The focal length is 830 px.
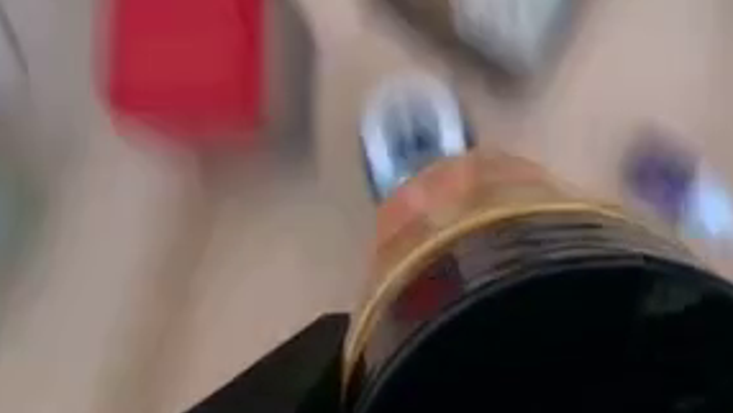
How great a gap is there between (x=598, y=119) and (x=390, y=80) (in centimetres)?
8.2

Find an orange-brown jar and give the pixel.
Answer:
(472, 247)

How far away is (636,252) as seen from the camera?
0.241ft

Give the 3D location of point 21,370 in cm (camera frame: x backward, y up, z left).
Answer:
(-32.9, -6.2, 12.9)

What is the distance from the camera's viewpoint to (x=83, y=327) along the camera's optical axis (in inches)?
12.93

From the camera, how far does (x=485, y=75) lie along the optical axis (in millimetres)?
321

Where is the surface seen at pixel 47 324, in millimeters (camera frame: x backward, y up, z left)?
(-330, -45, 120)

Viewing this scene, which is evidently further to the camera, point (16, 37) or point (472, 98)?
point (16, 37)

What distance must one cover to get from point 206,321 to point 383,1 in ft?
0.465

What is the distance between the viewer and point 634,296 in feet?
0.238

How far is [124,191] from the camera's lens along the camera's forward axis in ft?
1.094

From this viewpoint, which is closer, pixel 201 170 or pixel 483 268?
pixel 483 268

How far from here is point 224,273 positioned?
32.4 centimetres

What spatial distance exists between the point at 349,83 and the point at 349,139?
2.3 centimetres

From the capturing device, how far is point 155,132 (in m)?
0.264

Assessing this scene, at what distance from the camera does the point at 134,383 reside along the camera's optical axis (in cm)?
32.3

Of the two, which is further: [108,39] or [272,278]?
[272,278]

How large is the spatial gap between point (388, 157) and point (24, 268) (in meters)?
0.178
